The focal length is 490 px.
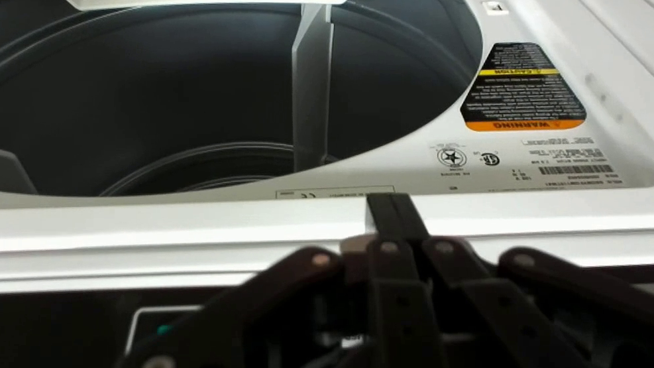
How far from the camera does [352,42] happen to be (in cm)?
78.0

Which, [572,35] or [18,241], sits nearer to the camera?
[18,241]

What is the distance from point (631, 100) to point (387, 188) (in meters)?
0.172

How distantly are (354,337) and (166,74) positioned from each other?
2.439ft

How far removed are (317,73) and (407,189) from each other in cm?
58.8

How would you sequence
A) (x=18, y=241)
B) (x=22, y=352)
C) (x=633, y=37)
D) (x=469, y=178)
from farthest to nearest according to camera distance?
1. (x=633, y=37)
2. (x=469, y=178)
3. (x=18, y=241)
4. (x=22, y=352)

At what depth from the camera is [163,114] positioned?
83.4cm

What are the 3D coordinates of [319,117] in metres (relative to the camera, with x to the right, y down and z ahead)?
(-0.015, -0.125, 0.901)

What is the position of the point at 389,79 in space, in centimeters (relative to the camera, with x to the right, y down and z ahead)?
(9.9, -16.6, 77.5)

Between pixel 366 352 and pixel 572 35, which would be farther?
pixel 572 35

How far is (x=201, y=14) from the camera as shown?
0.741 meters

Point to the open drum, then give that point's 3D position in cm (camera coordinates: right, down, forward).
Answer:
[189, 85], at (-23.5, -16.8, 81.2)

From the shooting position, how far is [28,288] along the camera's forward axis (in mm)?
203

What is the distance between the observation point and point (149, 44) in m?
0.742

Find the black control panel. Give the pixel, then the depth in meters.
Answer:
[43, 337], 0.188 meters

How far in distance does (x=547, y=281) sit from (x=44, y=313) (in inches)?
7.39

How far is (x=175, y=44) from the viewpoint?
2.484 ft

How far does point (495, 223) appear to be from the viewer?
0.239 metres

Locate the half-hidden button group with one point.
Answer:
(156, 334)

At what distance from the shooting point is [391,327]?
0.298ft
